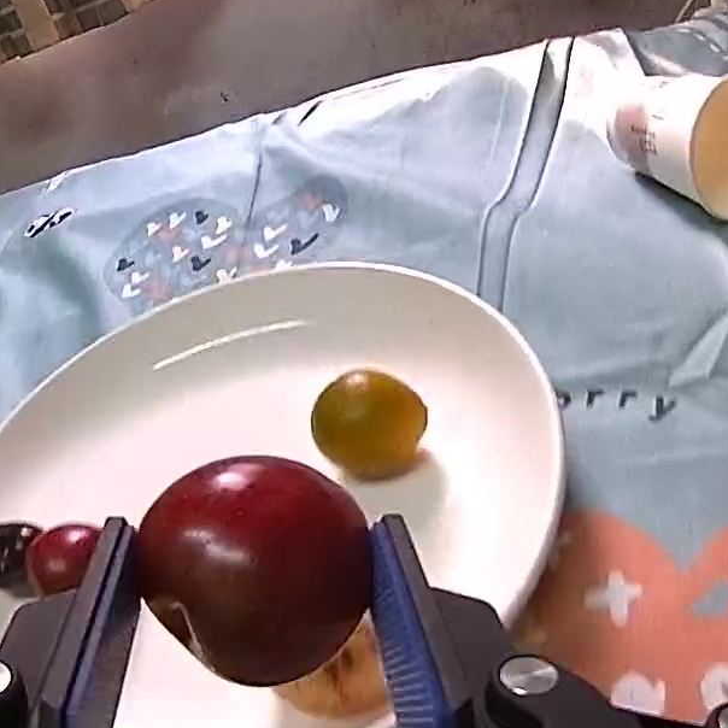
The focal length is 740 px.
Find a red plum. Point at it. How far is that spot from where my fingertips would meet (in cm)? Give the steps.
Where the fingertips would meet: pixel (265, 554), depth ≈ 12.9 cm
Red plum: pixel (254, 564), depth ≈ 11.0 cm
Forward = object depth - fingertip depth = 11.0 - 12.9 = -1.9 cm
Right of the fingertips ≈ -0.2 cm
Down from the fingertips ≈ -0.4 cm
Distance = sqrt(forward^2 + right^2 + down^2) = sqrt((-1.9)^2 + (-0.2)^2 + (-0.4)^2) = 2.0 cm
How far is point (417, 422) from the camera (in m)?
0.27
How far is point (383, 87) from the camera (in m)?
0.56
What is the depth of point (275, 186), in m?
0.49
